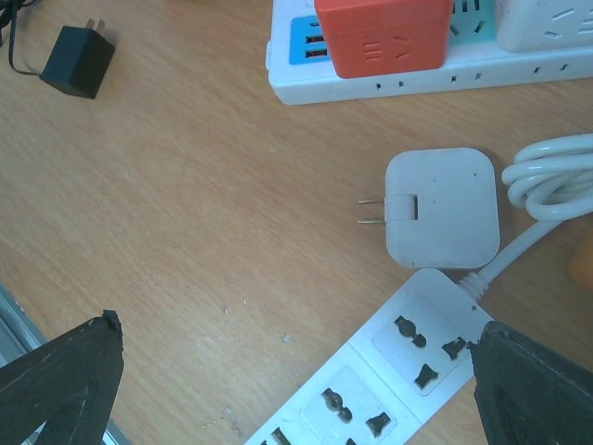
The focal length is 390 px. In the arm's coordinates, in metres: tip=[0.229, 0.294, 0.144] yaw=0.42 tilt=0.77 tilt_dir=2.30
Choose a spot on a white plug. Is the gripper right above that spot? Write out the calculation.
White plug: pixel (441, 204)
Where the gripper would land: (358, 327)
Gap right in the image: about 0.044 m
Gap up in the image: about 0.062 m
Image right, in the arm's axes = (cos(yaw), sin(yaw)) = (cos(0.42), sin(0.42)) = (0.913, 0.408)
Image up, in the arm's axes = (-sin(yaw), cos(yaw)) = (-0.408, 0.913)
Move = gap right * image right + gap up * image up = 0.044 * (0.913, 0.408) + 0.062 * (-0.408, 0.913) = (0.015, 0.075) m
Goal = tip + move = (0.229, 0.294) + (0.015, 0.075) = (0.244, 0.369) m
Length of the move = sqrt(0.015^2 + 0.075^2) = 0.076 m
Lined up (within 0.02 m)? 0.076 >= 0.02, so no
